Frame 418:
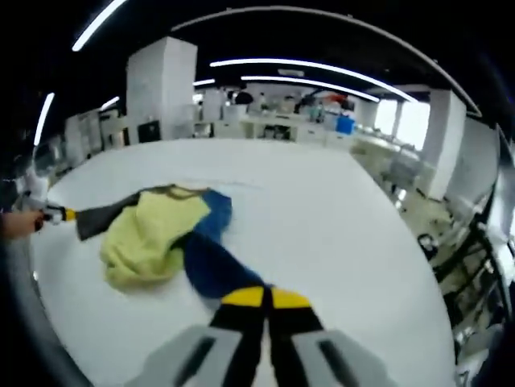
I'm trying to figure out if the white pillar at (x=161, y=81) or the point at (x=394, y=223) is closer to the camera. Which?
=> the point at (x=394, y=223)
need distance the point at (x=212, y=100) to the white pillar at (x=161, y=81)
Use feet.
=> roughly 3.3 ft
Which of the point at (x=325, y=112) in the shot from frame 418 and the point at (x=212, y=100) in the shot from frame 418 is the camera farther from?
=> the point at (x=325, y=112) in the shot from frame 418
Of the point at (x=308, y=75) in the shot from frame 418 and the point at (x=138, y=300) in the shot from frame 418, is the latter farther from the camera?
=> no
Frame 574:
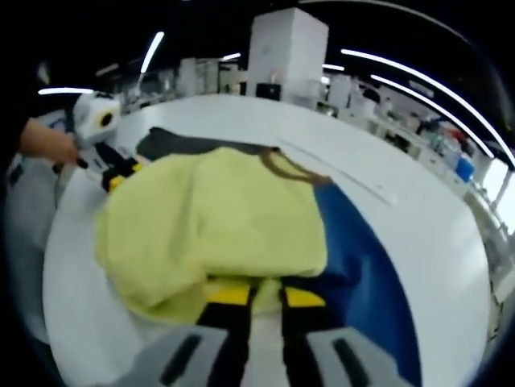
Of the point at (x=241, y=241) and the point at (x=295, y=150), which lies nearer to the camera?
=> the point at (x=241, y=241)
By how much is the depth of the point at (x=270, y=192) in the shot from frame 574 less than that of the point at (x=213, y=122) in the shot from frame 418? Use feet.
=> 6.4 ft
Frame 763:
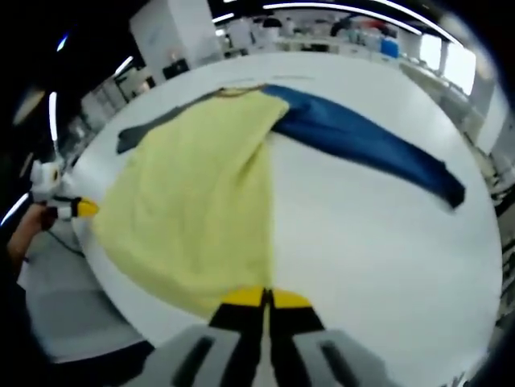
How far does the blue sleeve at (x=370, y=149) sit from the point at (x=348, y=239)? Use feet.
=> roughly 0.4 ft
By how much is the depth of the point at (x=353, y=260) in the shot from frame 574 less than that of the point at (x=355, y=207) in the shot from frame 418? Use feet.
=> 0.8 ft
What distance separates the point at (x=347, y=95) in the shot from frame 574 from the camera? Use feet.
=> roughly 5.3 ft
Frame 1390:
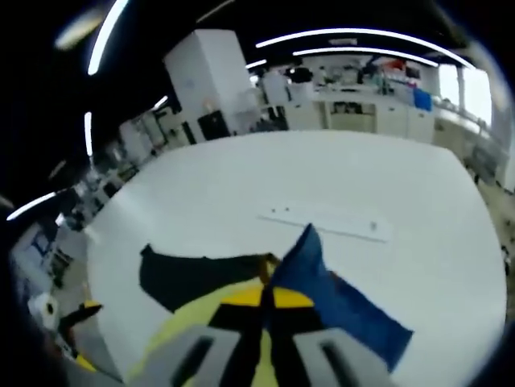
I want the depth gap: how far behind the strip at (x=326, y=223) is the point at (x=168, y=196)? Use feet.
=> roughly 1.0 ft
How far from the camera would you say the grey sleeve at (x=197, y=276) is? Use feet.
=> roughly 1.0 ft
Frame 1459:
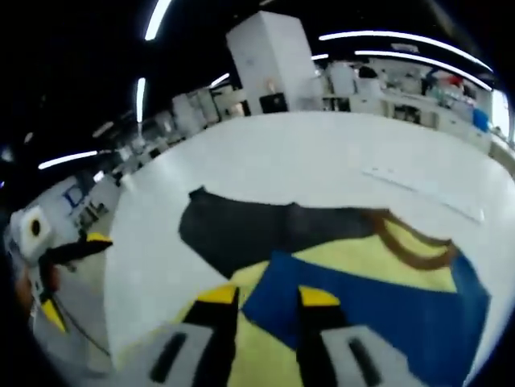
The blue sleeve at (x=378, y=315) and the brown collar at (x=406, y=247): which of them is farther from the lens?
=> the brown collar
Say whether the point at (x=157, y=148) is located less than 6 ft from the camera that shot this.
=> no
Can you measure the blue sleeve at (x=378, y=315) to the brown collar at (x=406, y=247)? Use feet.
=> roughly 0.3 ft
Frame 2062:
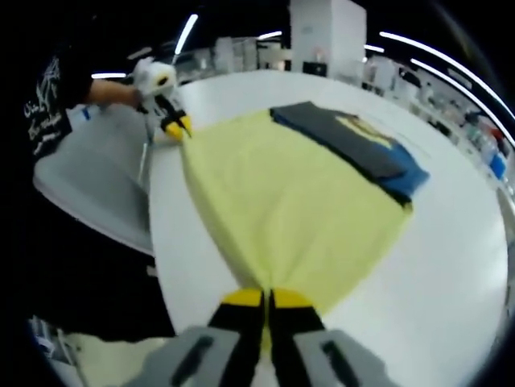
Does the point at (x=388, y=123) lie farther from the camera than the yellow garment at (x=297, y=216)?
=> yes
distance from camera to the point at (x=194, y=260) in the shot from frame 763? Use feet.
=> roughly 0.5 ft
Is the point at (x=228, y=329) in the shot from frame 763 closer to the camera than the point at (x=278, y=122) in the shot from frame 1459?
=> yes
